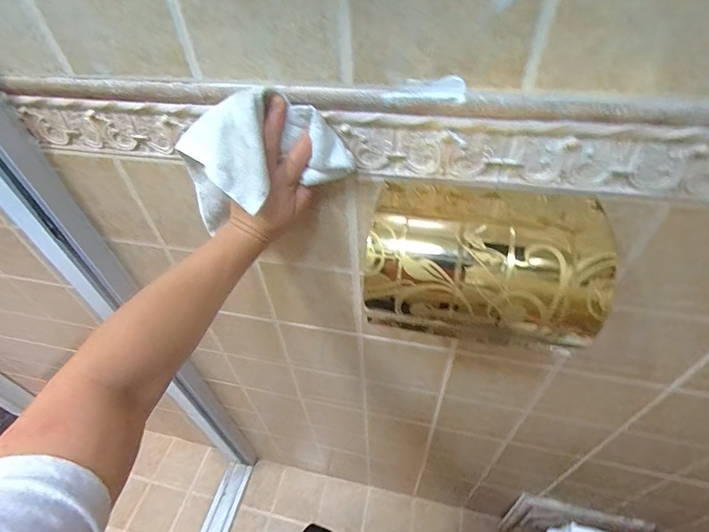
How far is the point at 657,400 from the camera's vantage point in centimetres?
52.9

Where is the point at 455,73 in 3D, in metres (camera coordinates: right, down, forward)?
(0.084, -0.160, 0.302)

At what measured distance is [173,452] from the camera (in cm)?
123.9

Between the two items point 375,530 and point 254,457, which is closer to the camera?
point 375,530

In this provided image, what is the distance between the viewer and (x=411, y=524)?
1092mm

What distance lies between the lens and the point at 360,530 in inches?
42.71

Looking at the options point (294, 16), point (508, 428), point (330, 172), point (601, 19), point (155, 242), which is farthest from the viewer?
point (508, 428)

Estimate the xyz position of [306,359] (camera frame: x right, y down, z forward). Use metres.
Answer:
(-0.093, 0.178, 0.693)

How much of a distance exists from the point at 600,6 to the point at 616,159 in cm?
12.7

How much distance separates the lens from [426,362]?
1.990 feet

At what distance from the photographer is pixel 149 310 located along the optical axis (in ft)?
1.051

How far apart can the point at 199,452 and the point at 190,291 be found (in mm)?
1147

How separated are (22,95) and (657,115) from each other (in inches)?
24.62

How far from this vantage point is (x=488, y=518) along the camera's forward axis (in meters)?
1.051

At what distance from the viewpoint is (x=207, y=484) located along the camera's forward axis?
116.1cm

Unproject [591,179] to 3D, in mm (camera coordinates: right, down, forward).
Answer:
(221, -80, 338)

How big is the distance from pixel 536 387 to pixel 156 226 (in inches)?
24.70

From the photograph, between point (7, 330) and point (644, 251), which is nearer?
point (644, 251)

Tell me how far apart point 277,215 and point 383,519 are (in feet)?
3.632

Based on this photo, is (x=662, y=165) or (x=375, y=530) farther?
(x=375, y=530)

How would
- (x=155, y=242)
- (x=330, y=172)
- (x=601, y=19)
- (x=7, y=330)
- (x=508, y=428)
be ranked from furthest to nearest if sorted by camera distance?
(x=7, y=330) → (x=508, y=428) → (x=155, y=242) → (x=330, y=172) → (x=601, y=19)

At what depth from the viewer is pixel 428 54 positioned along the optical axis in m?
0.296

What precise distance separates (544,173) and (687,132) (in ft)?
0.341
